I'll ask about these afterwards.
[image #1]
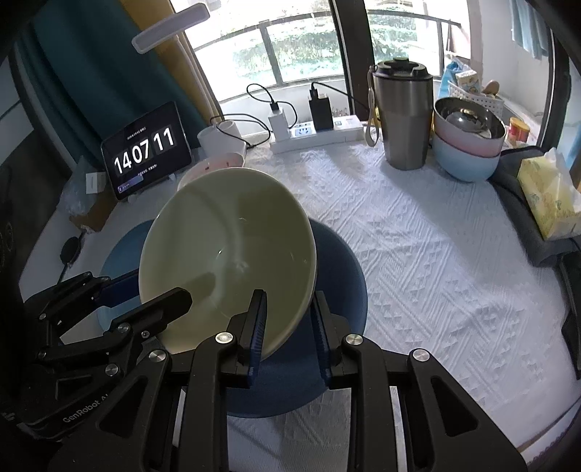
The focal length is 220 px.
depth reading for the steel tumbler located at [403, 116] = 23.7 centimeters
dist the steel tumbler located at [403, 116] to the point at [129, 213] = 57.2 centimeters
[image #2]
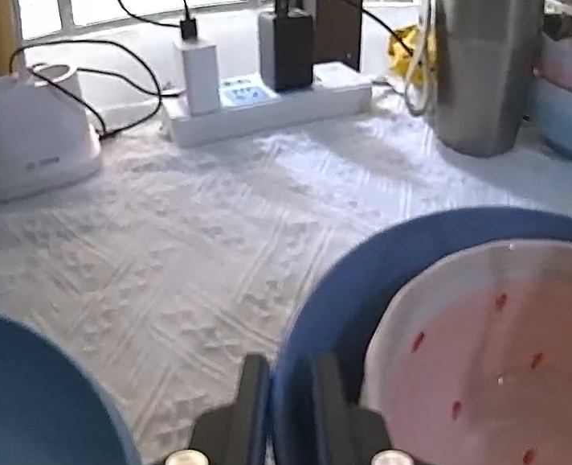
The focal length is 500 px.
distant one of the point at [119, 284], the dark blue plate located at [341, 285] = the point at [119, 284]
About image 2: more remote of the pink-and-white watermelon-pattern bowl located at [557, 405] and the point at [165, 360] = the point at [165, 360]
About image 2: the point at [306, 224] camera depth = 30.3 centimeters
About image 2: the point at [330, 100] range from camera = 42.1 centimeters
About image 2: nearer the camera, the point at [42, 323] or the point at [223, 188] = the point at [42, 323]
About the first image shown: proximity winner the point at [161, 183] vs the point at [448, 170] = the point at [448, 170]
